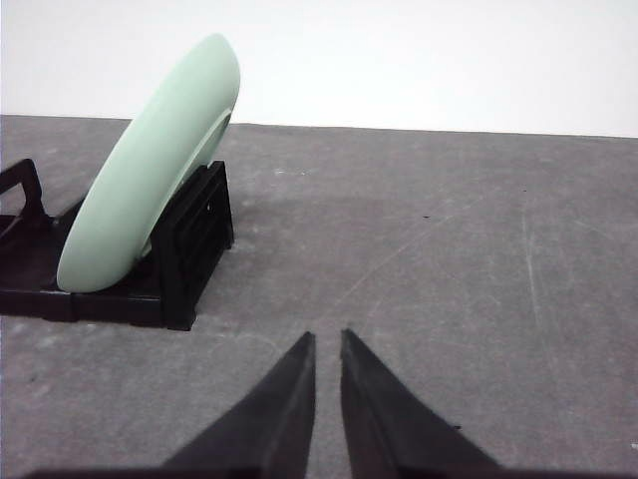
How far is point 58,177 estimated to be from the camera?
1.738 feet

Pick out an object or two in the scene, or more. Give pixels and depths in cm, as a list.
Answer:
- green plate (150, 169): 23.2 cm

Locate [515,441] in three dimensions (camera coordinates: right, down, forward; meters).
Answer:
(0.099, 0.107, 0.239)

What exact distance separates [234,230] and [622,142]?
59.0 cm

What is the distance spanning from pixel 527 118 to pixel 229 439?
0.72 meters

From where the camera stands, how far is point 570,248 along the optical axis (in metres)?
0.41

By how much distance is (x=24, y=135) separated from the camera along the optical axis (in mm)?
655

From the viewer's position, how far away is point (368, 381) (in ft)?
0.31

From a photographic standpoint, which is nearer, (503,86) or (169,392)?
(169,392)

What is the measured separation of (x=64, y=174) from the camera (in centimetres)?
53.6

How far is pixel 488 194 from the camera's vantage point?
504 millimetres

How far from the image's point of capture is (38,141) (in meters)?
0.63

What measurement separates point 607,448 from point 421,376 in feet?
0.33

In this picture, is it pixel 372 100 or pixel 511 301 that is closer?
pixel 511 301

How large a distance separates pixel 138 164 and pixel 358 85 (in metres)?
0.51

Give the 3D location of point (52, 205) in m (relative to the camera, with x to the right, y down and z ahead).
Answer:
(-0.285, -0.034, 0.469)

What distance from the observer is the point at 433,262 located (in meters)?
0.38

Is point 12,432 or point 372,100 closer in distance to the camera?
point 12,432
